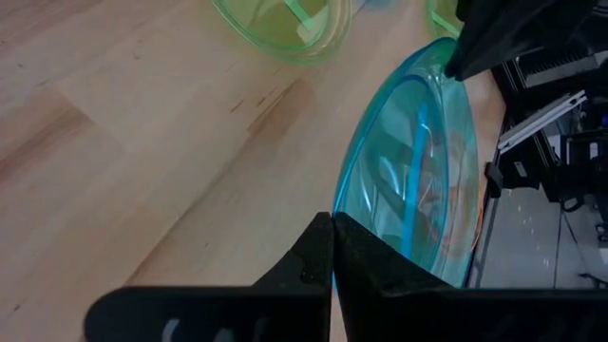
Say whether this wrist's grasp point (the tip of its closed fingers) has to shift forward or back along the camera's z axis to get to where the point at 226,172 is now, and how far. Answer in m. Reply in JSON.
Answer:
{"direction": "forward", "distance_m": 0.099}

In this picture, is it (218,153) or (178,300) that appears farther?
(218,153)

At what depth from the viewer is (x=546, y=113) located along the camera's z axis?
1.689 feet

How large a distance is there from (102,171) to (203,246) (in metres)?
0.072

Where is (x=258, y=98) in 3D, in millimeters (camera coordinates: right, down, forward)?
(-35, -57, 230)

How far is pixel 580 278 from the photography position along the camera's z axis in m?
4.057

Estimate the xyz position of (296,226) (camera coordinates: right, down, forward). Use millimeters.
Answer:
(-7, 41, 241)

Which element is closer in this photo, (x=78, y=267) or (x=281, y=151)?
(x=78, y=267)

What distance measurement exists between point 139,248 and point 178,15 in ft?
0.481

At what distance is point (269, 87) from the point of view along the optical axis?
0.237m

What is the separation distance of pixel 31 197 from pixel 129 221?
0.144 feet

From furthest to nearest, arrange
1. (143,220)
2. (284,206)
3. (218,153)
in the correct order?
1. (284,206)
2. (218,153)
3. (143,220)

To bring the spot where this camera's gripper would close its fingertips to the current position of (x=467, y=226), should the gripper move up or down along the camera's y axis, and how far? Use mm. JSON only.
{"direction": "down", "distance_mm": 51}

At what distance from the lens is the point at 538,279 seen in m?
3.125

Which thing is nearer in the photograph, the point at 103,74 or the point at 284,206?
the point at 103,74

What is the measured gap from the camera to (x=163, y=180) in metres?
0.183

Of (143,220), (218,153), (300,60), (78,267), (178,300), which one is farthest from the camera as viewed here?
(300,60)

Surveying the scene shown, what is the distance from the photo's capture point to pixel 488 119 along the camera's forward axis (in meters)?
0.511

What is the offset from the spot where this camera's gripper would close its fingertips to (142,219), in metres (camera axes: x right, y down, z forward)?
(-0.103, 0.007, 0.064)

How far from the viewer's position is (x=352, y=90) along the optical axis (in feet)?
0.979

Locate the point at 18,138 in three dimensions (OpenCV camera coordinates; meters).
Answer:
(-0.135, -0.017, 0.143)

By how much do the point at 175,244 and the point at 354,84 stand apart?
0.710 ft

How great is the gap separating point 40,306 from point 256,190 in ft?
0.422

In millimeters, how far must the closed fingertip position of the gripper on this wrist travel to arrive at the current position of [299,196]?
137

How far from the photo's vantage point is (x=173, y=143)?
188 millimetres

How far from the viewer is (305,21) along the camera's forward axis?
0.267 m

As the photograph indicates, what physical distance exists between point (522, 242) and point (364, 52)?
3446 millimetres
